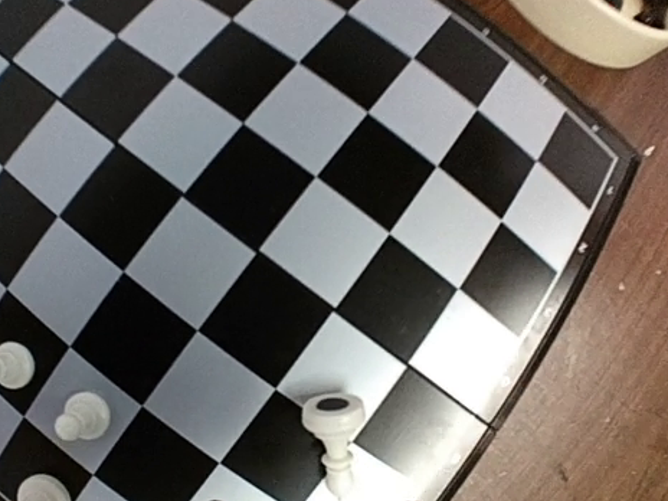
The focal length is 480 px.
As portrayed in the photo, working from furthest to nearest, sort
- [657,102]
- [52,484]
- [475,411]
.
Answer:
1. [657,102]
2. [475,411]
3. [52,484]

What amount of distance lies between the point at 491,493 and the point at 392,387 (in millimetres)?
71

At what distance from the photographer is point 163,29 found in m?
0.163

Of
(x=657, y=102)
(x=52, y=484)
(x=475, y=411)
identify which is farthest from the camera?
(x=657, y=102)

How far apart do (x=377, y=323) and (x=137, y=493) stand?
0.100 meters

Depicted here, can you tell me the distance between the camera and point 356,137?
0.552 ft

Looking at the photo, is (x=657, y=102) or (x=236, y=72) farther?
(x=657, y=102)

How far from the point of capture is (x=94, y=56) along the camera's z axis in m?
0.157

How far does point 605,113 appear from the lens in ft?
0.693

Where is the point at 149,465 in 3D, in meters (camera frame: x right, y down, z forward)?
(-0.061, 0.071, 0.141)

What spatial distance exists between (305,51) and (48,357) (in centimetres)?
14.2

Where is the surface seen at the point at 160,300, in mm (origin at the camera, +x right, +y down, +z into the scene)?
(-56, 16, 149)

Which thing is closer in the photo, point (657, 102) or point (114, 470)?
point (114, 470)

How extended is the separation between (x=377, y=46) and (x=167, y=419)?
15.4cm

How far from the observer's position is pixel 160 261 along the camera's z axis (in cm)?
15.1

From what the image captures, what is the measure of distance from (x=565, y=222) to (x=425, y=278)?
6.6cm

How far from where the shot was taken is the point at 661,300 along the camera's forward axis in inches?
7.95

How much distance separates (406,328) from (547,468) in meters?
0.097

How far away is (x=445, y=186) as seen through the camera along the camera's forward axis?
17.1 centimetres

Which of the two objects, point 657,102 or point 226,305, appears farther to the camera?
point 657,102

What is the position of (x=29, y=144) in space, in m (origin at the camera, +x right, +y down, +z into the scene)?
(-0.109, -0.040, 0.149)

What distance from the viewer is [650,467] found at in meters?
0.189

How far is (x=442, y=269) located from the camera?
0.167 metres
